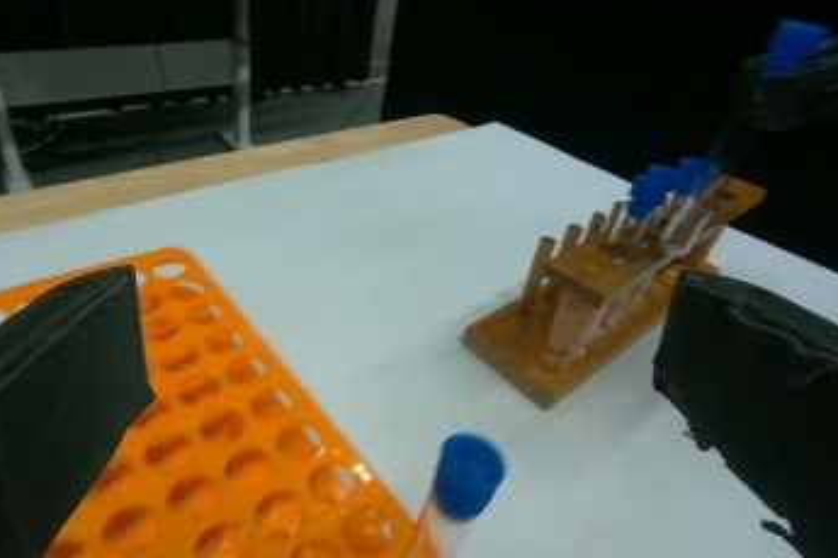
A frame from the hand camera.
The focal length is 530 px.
Can u tell how long the blue cap at (472, 469) is
Use cm. Digits only.
Answer:
2.1
How wide must the gripper open to fit around the blue cap at (472, 469)? Use cm. Digits only.
Answer:
1.4
What's the depth of the blue cap at (472, 469) in this frame? Use cm. Digits only.
Answer:
12.9
